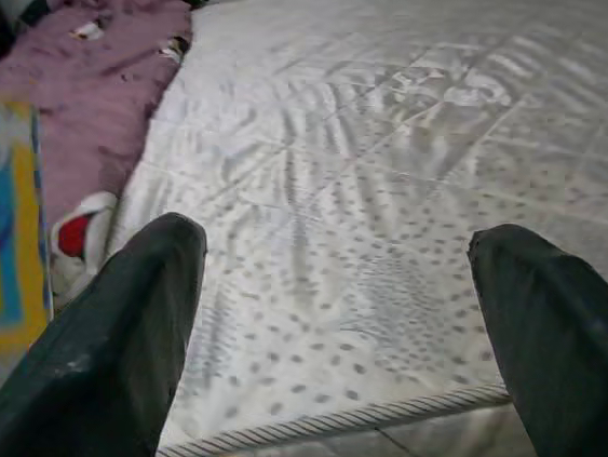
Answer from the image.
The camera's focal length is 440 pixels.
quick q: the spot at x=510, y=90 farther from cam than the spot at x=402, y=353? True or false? true
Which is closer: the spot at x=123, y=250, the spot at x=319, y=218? the spot at x=123, y=250
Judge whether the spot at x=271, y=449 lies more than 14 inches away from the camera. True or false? false
